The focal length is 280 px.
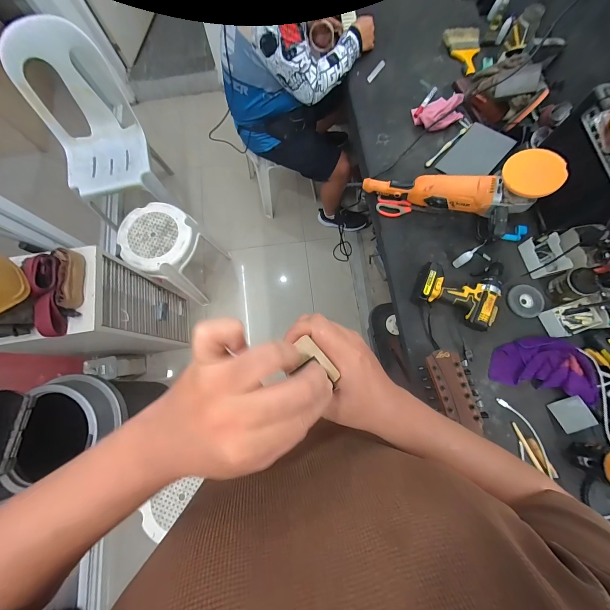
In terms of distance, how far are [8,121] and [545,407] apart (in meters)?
2.641

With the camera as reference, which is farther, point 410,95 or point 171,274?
point 171,274

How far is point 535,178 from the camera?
24.72 inches

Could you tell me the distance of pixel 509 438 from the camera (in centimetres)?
67.8

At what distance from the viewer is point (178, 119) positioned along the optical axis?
74.28 inches

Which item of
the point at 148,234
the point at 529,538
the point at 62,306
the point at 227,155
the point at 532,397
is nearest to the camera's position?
the point at 529,538

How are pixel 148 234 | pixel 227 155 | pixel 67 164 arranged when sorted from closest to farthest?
pixel 148 234 → pixel 67 164 → pixel 227 155

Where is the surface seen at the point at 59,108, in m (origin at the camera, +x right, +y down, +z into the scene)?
(-1.097, -0.879, 1.233)

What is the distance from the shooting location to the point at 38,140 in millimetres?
1604

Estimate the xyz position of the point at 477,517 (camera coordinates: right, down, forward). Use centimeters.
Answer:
(12.5, 15.3, 19.9)

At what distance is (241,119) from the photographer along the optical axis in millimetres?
1066

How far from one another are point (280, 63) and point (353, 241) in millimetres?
942

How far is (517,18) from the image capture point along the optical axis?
0.919 metres

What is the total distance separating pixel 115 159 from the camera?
1339 millimetres

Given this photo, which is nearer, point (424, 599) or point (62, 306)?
point (424, 599)

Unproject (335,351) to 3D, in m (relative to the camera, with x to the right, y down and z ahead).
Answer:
(0.028, 0.042, 0.250)

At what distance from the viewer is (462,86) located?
92.2 cm

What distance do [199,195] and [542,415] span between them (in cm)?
189.8

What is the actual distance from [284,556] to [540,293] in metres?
0.889

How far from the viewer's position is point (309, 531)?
0.208m

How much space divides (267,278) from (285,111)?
0.853 m

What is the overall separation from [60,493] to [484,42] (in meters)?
1.628

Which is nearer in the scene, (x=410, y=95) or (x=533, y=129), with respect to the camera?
(x=533, y=129)
